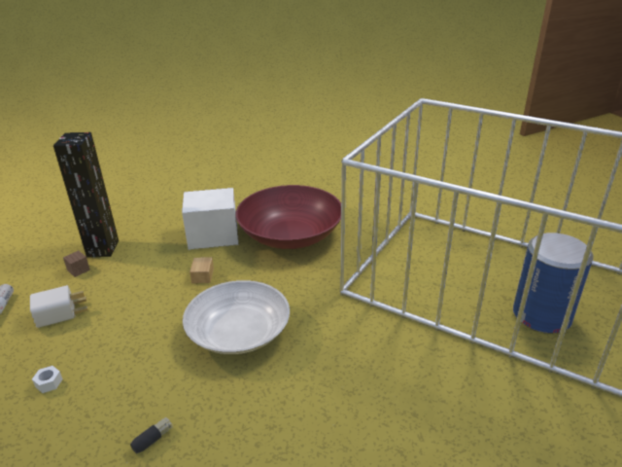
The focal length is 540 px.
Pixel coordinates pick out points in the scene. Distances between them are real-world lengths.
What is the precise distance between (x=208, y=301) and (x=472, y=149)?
0.709 meters

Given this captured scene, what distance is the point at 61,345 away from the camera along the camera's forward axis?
686 mm

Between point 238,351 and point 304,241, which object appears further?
point 304,241

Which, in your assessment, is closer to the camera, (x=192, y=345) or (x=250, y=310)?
(x=192, y=345)

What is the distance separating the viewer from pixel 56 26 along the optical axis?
2284 millimetres

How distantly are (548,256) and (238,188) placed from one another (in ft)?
1.926

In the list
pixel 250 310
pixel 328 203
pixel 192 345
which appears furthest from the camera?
pixel 328 203

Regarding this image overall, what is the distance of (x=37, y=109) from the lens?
1427 mm

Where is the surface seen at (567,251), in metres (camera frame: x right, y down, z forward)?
(0.308, 0.022, 0.649)

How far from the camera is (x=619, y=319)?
1.825ft

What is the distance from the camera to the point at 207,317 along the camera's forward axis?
713 millimetres

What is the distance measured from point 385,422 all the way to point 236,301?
0.265 m

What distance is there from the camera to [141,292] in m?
0.773

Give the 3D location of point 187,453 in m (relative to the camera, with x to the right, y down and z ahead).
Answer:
(-0.127, 0.225, 0.552)

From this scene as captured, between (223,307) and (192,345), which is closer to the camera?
(192,345)

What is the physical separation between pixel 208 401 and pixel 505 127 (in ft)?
3.182

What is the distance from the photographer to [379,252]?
837mm

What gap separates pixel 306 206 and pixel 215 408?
42.3 cm

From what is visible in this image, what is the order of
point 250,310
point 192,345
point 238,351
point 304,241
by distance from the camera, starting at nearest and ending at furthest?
point 238,351 → point 192,345 → point 250,310 → point 304,241

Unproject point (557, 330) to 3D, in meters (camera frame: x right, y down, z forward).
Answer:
(0.310, 0.122, 0.680)

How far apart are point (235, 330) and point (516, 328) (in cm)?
34.4

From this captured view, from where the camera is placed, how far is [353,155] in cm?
66.0

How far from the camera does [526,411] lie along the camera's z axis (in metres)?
0.588
